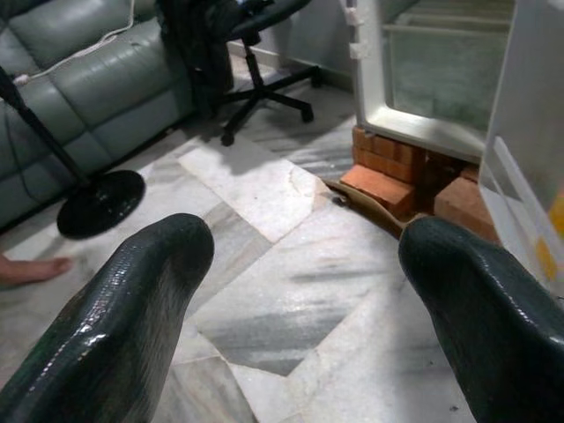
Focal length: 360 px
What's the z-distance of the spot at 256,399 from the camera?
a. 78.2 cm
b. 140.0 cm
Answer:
a.
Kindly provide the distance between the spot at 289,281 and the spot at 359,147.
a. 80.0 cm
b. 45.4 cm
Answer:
b.
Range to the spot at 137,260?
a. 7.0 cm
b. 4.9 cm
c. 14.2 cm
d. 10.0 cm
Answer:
a.
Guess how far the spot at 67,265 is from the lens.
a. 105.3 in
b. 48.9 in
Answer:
b.
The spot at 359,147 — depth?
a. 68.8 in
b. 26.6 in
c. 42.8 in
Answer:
c.
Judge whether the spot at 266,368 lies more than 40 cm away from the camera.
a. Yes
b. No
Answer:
a.
